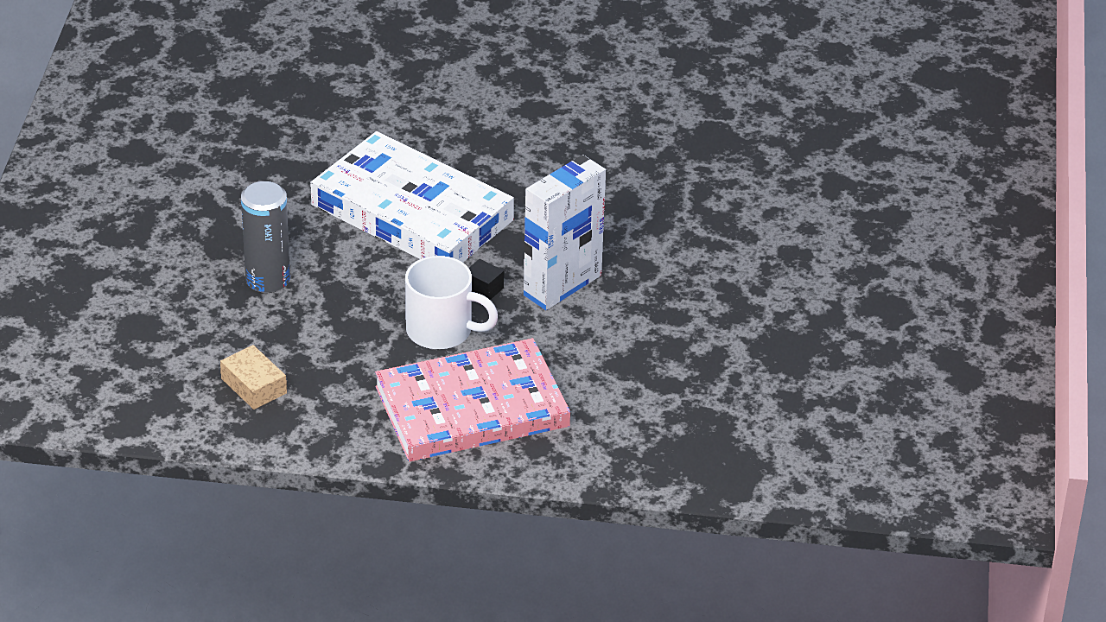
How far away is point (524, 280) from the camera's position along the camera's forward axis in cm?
370.8

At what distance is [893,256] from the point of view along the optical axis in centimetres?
379.5

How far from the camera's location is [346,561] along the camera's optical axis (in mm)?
4426

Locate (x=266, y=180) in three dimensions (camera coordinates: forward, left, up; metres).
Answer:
(3.879, 0.355, 0.162)

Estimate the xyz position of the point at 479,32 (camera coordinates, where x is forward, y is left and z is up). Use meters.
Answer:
(4.123, 0.096, 0.367)

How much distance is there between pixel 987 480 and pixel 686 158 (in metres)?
0.655

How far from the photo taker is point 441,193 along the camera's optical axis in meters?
3.808

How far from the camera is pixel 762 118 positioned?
399.5cm

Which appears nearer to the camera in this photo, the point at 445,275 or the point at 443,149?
the point at 445,275

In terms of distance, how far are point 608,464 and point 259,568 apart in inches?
40.89

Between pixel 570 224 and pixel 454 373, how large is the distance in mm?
228

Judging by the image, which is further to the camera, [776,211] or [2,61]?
[2,61]

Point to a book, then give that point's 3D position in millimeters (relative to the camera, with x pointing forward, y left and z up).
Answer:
(472, 399), at (3551, 92, -100)

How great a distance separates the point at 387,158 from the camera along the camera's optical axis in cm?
385.7

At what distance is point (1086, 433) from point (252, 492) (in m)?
1.526

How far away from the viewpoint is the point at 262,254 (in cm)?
367.4

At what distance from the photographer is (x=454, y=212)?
3.781 meters

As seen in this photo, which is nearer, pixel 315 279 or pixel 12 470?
pixel 315 279
